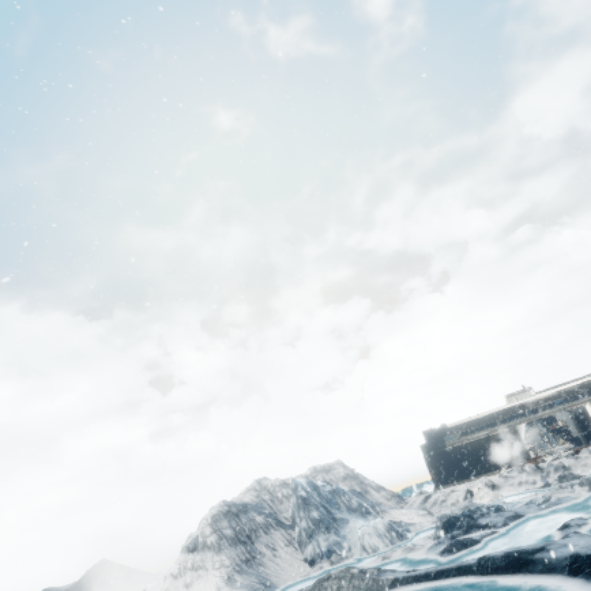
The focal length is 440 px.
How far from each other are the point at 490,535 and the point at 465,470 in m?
18.4

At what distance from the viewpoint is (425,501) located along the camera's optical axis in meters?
35.3

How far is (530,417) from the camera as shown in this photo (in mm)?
36565

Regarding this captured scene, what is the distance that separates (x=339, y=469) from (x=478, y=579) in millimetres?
23826

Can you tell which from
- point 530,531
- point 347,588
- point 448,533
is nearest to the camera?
point 347,588

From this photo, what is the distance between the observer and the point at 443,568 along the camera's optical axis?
1769 centimetres

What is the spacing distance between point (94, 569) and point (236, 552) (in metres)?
35.0

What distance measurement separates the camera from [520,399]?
41779 mm

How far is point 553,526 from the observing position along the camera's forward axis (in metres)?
20.7

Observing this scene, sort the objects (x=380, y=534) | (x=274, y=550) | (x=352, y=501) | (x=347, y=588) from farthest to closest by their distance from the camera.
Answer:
(x=352, y=501) → (x=274, y=550) → (x=380, y=534) → (x=347, y=588)

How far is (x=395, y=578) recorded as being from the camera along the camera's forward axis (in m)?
18.6

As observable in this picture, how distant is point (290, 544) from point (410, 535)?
25.9ft

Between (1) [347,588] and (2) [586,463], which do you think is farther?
(2) [586,463]

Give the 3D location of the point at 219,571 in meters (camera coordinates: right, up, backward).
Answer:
(-4.28, -15.59, -25.70)

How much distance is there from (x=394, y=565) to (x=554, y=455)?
18414 millimetres

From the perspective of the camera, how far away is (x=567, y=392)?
36.8 m

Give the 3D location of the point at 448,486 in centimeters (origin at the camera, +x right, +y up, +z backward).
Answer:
(1315, -1630, -3834)

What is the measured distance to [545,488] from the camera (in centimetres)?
2882

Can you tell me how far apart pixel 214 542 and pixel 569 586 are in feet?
66.8

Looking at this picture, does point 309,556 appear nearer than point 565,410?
Yes

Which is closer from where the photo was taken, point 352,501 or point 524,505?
point 524,505

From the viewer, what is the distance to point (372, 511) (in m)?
32.4

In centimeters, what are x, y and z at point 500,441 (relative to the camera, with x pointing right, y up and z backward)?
(1713, -1214, -3713)
